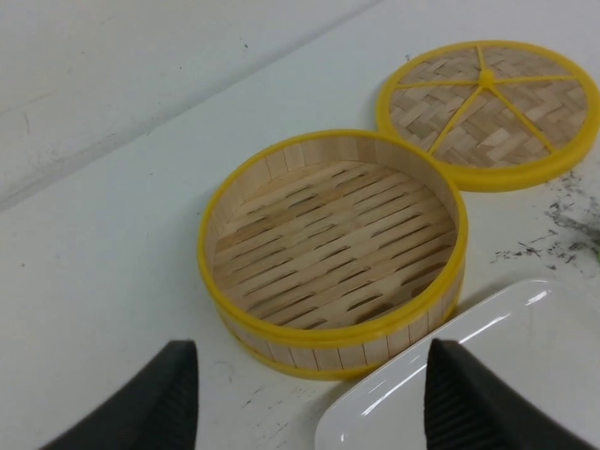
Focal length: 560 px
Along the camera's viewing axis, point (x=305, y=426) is 430mm out.
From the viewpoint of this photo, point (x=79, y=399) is 475mm away.
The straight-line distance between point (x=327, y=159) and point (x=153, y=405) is 481mm.
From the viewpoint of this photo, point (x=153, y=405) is 89mm away.
